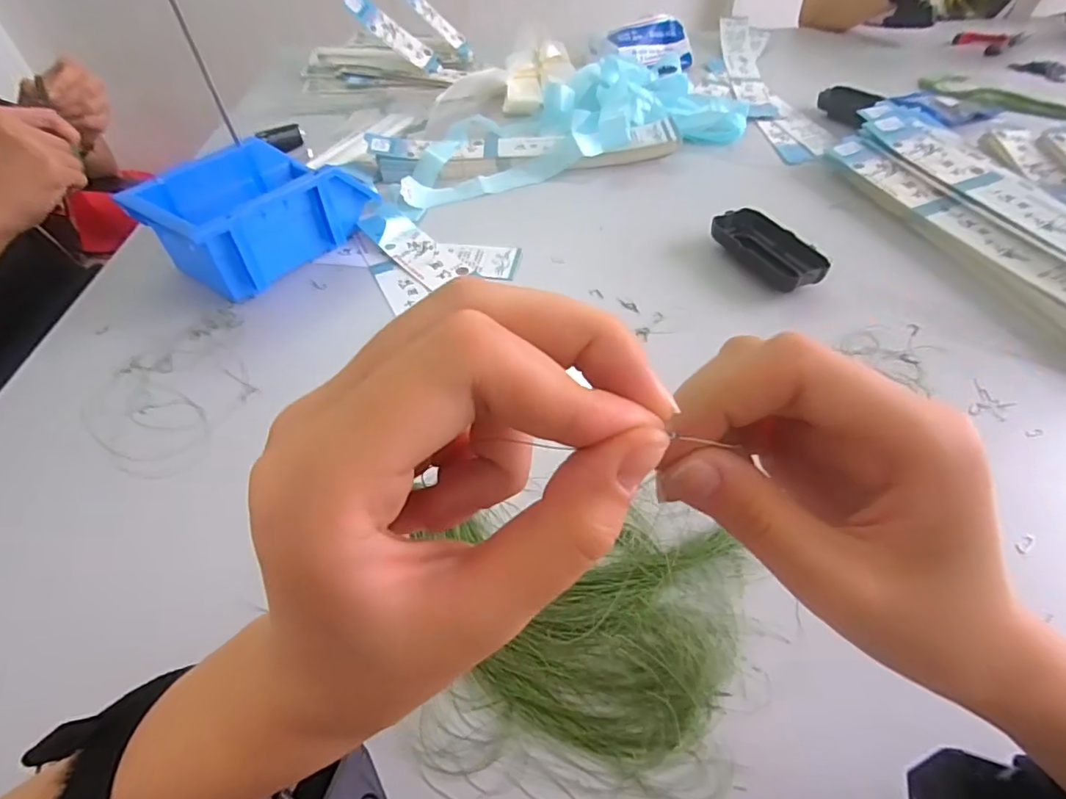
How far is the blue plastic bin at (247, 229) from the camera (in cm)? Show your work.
Edges: (115, 199), (378, 196)
Physical size ≈ 24.8 cm
Size in the image = √((378 − 115)² + (199 − 196)²) = 263 px
Focal length ≈ 550 px
Distance from the camera = focal length × physical size ÷ size in the image = 550 × 24.8 ÷ 263 = 51.9 cm
